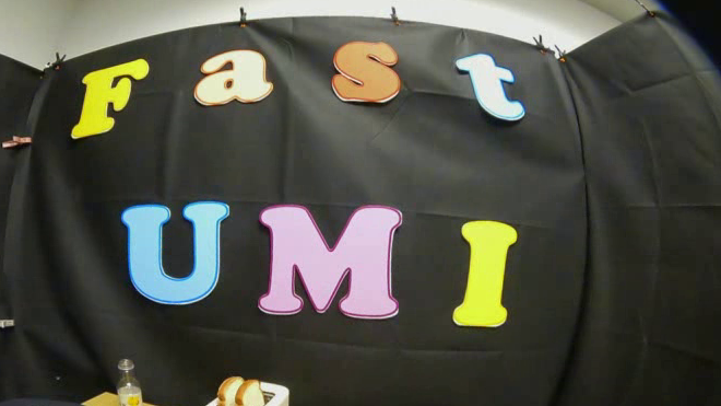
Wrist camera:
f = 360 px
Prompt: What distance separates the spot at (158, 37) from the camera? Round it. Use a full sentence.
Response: The image puts the spot at (158, 37) at a depth of 97 cm.

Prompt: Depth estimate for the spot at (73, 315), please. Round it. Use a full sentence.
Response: Seen from the camera, the spot at (73, 315) lies at a depth of 69 cm.

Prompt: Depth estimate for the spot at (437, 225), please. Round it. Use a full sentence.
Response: From the lens, the spot at (437, 225) is about 90 cm away.

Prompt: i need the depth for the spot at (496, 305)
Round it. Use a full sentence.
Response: Along the camera's viewing axis, the spot at (496, 305) is 87 cm out.

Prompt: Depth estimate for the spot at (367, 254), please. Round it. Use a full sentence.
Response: Relative to the camera, the spot at (367, 254) sits at a depth of 86 cm.

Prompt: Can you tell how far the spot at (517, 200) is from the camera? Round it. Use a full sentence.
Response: In this image, the depth of the spot at (517, 200) is roughly 95 cm.

